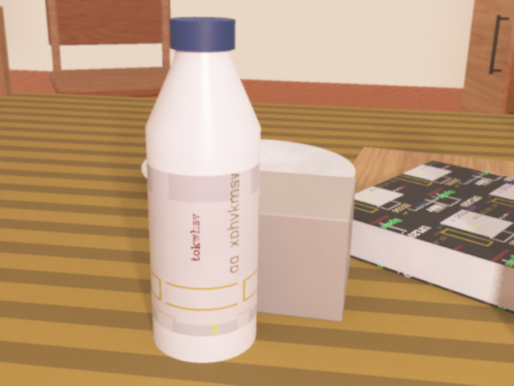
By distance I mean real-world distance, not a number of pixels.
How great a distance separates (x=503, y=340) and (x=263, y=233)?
141 mm

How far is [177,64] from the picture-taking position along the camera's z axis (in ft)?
0.95

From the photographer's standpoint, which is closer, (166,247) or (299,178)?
(166,247)

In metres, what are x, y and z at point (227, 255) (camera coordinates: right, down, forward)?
(-0.014, 0.029, 0.304)

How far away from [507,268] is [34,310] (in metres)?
0.27

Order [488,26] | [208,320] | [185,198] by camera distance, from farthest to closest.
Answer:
[488,26] → [208,320] → [185,198]

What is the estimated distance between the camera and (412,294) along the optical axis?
39.2cm

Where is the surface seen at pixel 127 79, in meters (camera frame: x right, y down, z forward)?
(-0.416, -0.364, 2.056)

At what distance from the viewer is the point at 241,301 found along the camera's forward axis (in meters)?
0.32

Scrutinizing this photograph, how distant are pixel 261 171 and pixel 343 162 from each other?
202mm

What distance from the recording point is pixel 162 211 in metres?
0.30

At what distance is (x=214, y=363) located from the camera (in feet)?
1.05

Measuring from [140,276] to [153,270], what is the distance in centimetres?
9.3

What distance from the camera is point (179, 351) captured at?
32.0 centimetres

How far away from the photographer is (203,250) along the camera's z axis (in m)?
0.30

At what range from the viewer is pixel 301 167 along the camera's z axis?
2.022 feet

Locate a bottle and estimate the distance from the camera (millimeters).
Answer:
(203, 198), 291 millimeters

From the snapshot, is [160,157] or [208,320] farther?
[208,320]
